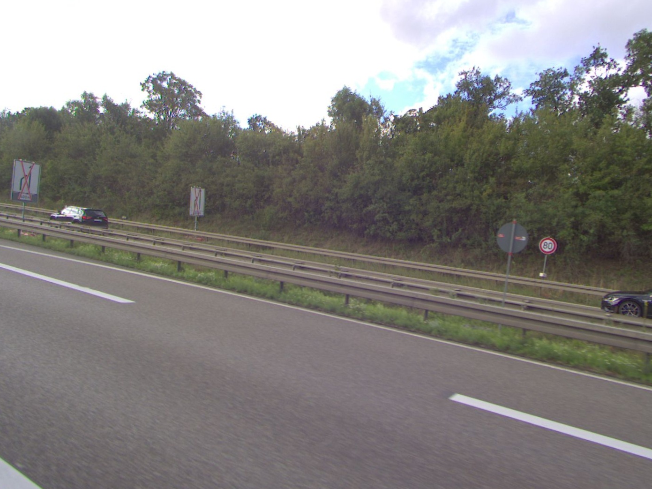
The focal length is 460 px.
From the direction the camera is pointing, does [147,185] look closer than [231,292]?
No

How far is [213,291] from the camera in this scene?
1132cm

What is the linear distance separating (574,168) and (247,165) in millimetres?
23479

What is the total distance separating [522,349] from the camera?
8.43 metres

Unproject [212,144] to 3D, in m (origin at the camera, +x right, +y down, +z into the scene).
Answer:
(-11.14, -9.44, 45.76)

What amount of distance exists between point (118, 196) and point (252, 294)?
37691 mm

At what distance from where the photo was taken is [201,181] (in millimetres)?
38427

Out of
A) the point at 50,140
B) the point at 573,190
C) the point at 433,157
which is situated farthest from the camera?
the point at 50,140

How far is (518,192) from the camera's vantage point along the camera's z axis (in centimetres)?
2635

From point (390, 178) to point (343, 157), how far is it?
20.2 feet

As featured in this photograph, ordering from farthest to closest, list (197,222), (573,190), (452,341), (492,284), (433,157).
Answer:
(197,222) > (433,157) > (573,190) > (492,284) > (452,341)

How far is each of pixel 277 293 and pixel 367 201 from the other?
1886 cm

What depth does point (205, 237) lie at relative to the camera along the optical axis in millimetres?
34589

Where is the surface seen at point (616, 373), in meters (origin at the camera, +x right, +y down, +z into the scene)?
(4.81, 2.06, 7.50)

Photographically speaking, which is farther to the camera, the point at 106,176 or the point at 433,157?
the point at 106,176

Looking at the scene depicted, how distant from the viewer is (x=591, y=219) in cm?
2284

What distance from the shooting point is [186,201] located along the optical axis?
39.0 metres

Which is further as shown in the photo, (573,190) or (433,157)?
(433,157)

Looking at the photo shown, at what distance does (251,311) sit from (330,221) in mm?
22752

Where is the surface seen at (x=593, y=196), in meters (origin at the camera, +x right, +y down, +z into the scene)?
(13.75, -2.39, 23.28)

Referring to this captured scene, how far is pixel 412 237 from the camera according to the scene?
28.2 m

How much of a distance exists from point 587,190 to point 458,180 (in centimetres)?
702

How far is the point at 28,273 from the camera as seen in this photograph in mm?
10320
